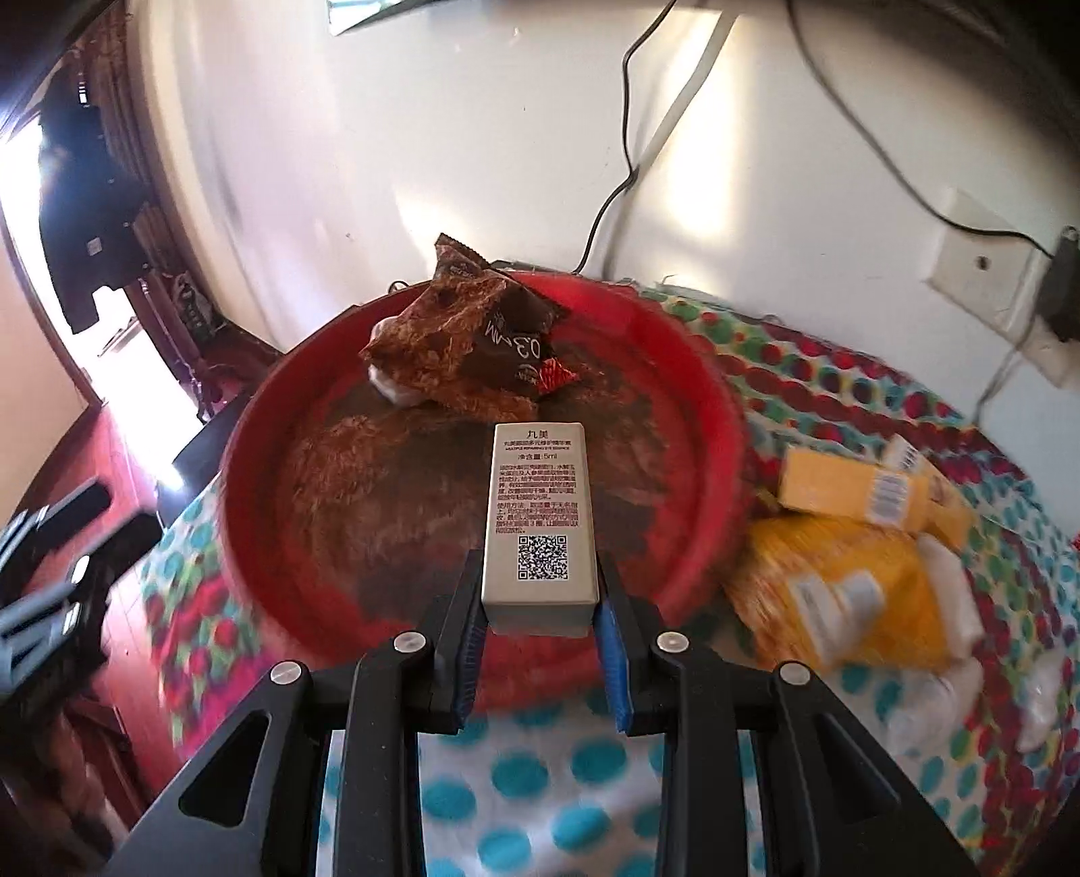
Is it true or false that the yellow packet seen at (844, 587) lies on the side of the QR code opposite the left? true
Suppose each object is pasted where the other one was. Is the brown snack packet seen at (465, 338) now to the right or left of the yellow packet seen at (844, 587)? right
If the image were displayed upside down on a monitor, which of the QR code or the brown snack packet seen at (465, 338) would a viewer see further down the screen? the brown snack packet
